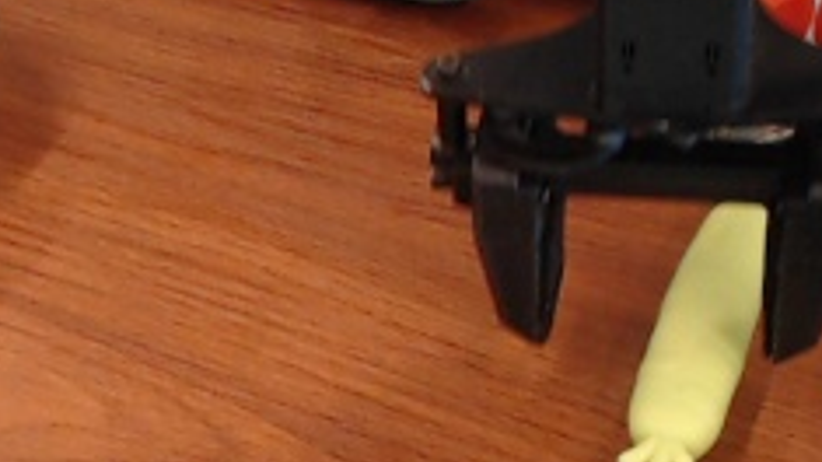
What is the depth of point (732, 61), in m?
0.415
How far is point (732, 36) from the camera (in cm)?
41.1
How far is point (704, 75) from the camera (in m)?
0.419
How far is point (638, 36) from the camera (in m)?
0.416
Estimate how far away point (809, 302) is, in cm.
45.2
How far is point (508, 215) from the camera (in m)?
0.452
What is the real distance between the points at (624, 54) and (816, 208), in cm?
5.2
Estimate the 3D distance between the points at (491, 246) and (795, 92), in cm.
7.2
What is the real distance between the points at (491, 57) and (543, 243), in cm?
4.4
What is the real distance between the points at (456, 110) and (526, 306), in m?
0.049
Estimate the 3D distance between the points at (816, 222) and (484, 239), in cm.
7.0
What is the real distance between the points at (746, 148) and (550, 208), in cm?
4.7
